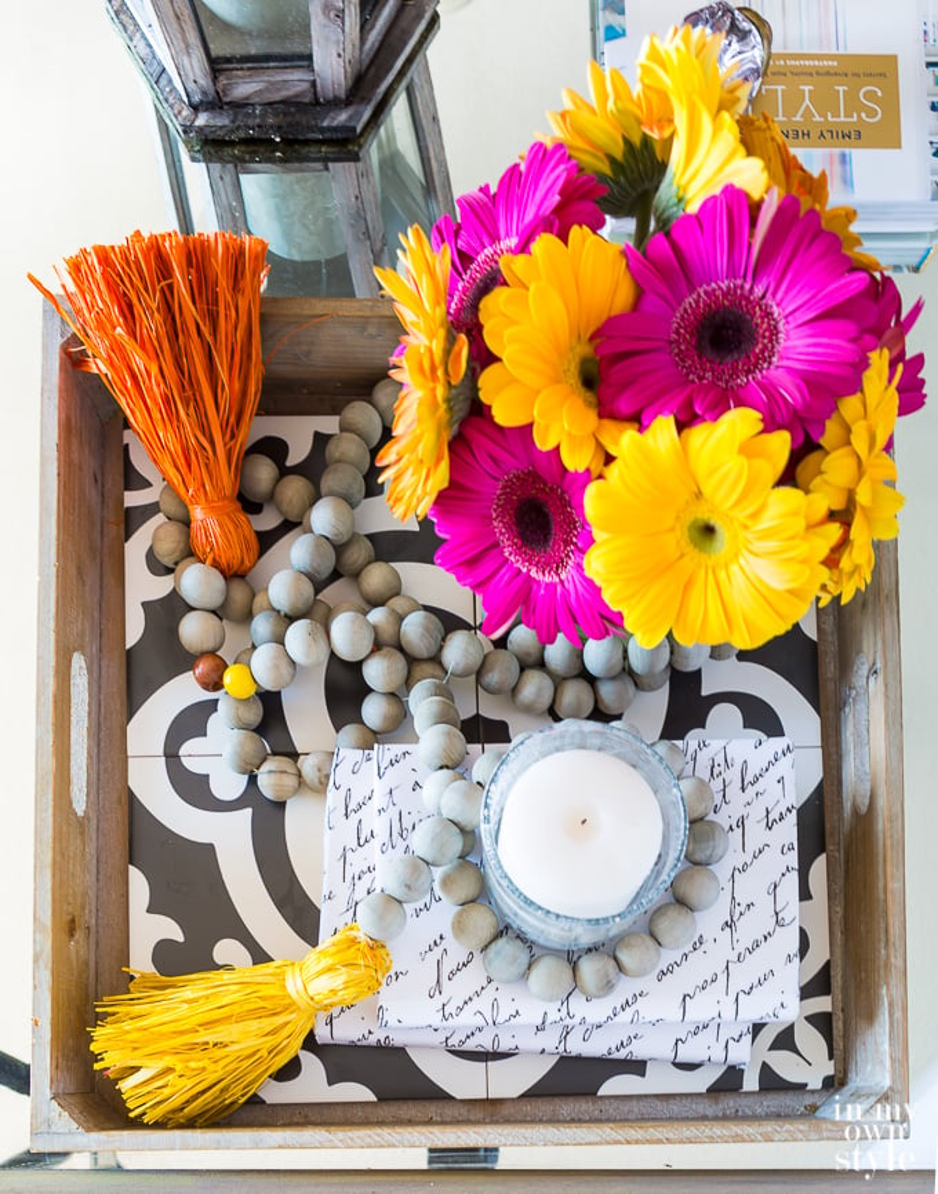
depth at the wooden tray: 106.8 centimetres
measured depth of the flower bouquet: 87.4 centimetres
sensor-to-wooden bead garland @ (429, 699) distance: 105.6 centimetres
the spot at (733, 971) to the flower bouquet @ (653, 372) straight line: 34.0 centimetres
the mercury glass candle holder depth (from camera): 97.4 centimetres
